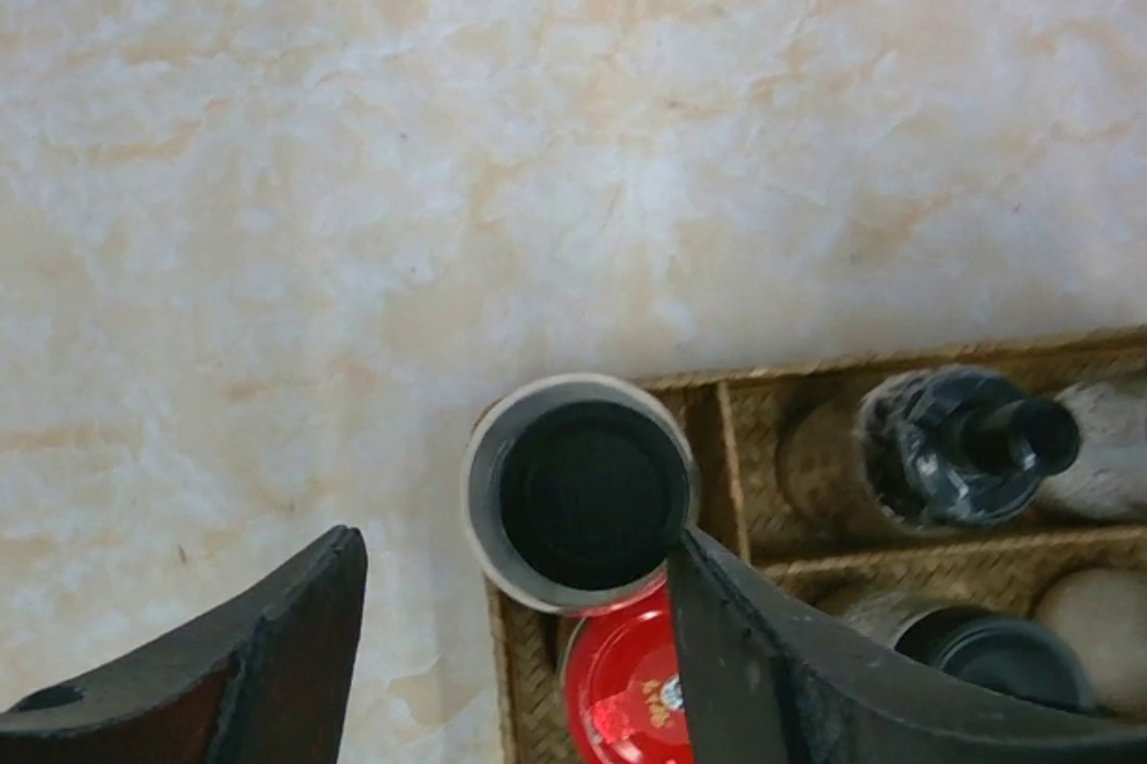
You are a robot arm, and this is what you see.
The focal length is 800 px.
* **width of the tall bottle at 922,457 in scene (centimeters):** 5.6
* **the red lid at 622,666 distance to camera (centimeters):** 24.0
* **depth reading for the tall bottle at 922,457 (centimeters):** 27.4
